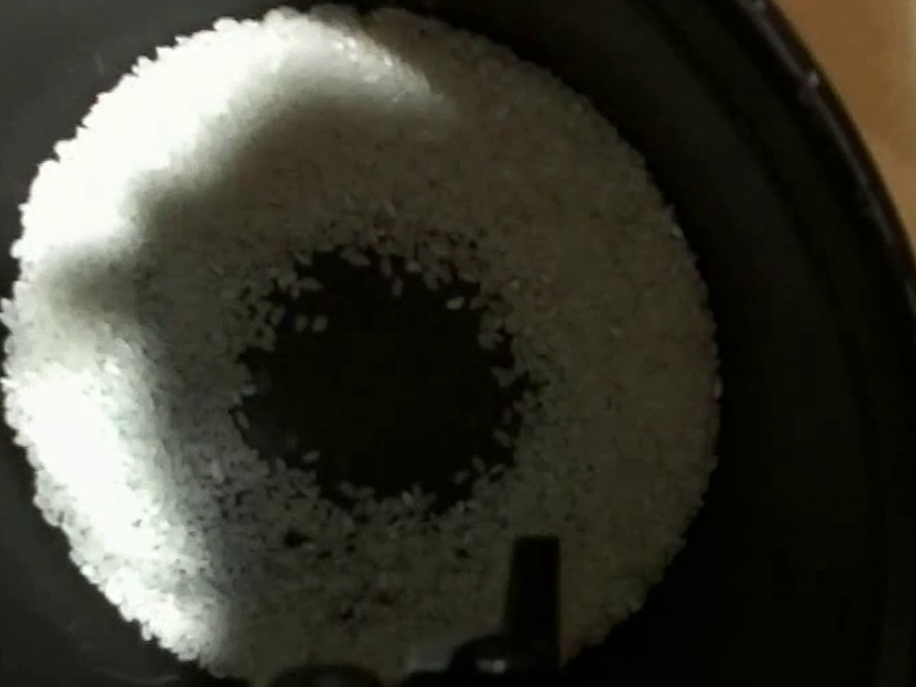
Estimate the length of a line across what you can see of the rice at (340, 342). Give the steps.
True size ≈ 19.4 cm
Edge pixels: (4, 360), (712, 323)
Apparent size = √((712 - 4)² + (360 - 323)²) = 709 px
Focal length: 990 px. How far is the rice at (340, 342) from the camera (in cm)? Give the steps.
Depth = focal length · true size / apparent size = 990 · 19.4 / 709 = 27.1 cm
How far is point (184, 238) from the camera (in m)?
0.27
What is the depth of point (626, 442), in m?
0.28
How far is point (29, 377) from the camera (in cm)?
27.4
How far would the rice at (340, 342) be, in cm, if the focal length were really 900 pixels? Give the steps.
Depth = focal length · true size / apparent size = 900 · 19.4 / 709 = 24.6 cm
